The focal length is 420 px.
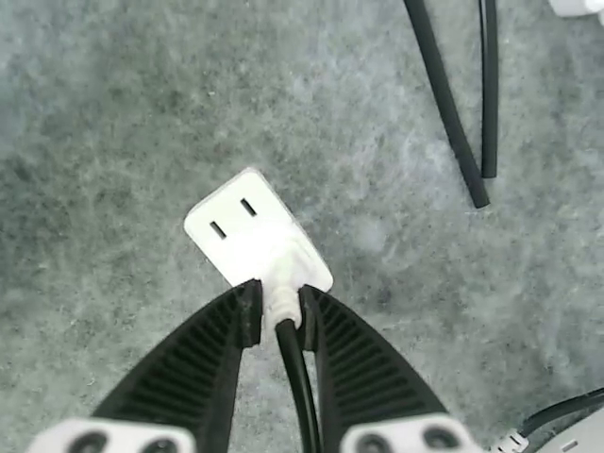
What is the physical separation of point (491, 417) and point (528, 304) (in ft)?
0.169

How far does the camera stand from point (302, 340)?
0.397 ft

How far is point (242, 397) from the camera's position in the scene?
164 mm

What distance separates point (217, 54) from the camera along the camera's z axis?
0.128m

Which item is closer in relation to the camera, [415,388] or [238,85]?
[415,388]

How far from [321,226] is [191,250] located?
0.149 feet

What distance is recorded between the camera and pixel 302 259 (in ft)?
0.482

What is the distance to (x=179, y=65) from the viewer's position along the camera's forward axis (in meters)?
0.128

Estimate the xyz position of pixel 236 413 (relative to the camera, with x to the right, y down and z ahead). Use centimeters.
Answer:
(-2.9, 7.3, 16.7)

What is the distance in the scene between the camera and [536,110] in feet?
0.452

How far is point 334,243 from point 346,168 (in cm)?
2.6

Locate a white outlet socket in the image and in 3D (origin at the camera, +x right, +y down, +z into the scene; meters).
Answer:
(247, 225), at (-0.021, -0.001, 0.143)

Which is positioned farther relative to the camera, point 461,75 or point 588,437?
point 588,437

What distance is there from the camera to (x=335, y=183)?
0.463ft

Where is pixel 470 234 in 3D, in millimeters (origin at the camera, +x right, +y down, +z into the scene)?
(56, 3, 149)

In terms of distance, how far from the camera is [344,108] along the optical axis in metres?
0.134

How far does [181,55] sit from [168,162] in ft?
0.108
